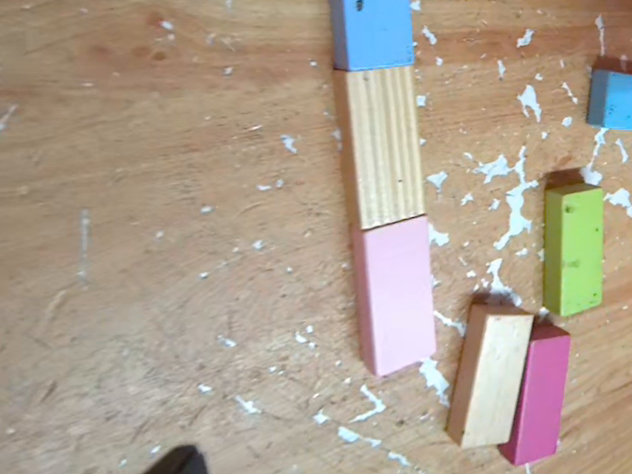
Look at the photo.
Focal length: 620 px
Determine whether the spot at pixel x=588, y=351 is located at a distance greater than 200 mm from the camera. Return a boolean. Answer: True
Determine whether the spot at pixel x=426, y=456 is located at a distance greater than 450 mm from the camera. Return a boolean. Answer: False
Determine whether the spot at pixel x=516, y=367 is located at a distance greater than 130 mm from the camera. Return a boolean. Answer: True
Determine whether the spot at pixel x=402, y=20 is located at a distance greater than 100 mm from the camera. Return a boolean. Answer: True
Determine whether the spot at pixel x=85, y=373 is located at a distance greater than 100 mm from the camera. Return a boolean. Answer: True
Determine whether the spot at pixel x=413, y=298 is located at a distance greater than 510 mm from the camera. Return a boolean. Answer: False
